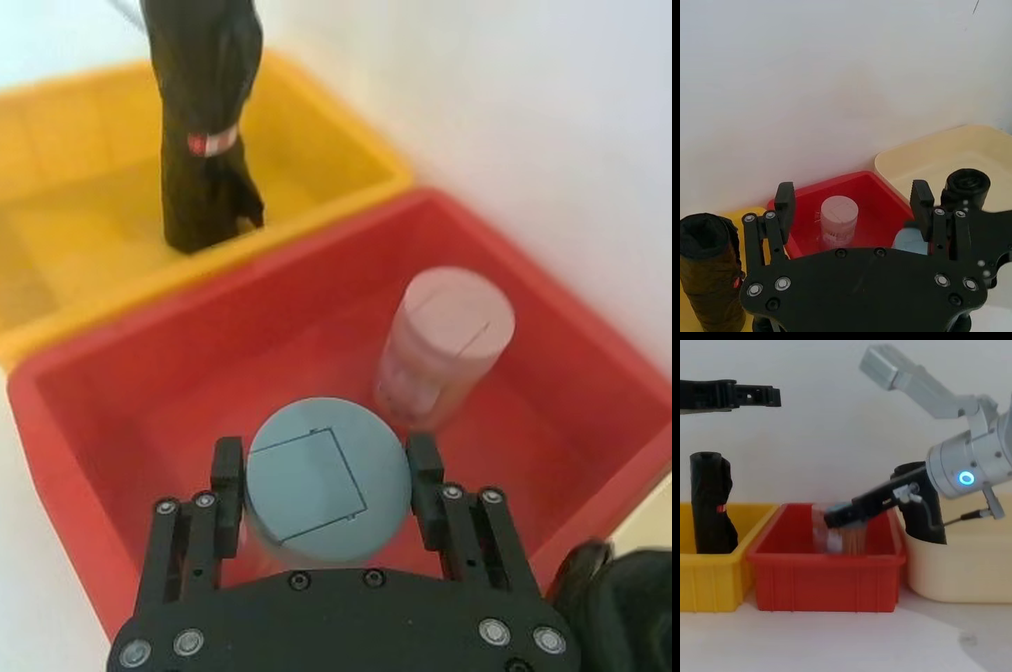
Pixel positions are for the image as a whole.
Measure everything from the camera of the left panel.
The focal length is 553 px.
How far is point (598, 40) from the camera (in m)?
0.231
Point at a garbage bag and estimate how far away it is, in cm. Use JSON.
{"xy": [202, 126], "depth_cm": 26.2}
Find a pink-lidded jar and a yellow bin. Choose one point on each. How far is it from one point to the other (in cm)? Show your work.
Pink-lidded jar: pixel (443, 343), depth ~ 22.7 cm
Yellow bin: pixel (7, 239), depth ~ 33.4 cm
Difference across the image ~ 24.7 cm
Depth difference = 33.4 - 22.7 = 10.7 cm
Distance = sqrt(difference across the image**2 + depth difference**2) = sqrt(24.7**2 + 10.7**2) = 26.9 cm
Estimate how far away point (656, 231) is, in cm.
25.1
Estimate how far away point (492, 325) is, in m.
0.234
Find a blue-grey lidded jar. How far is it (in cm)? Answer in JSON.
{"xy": [327, 482], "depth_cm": 16.2}
